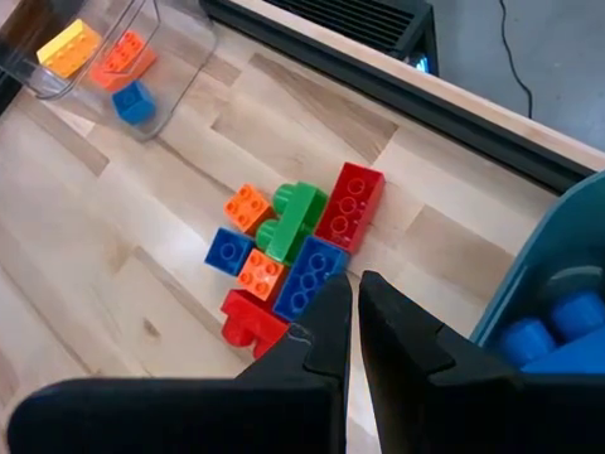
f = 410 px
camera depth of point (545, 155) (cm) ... 26.9
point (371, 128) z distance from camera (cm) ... 34.2
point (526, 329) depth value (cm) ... 21.0
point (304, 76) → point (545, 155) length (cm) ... 21.7
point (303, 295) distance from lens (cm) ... 30.9
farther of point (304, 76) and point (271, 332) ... point (304, 76)
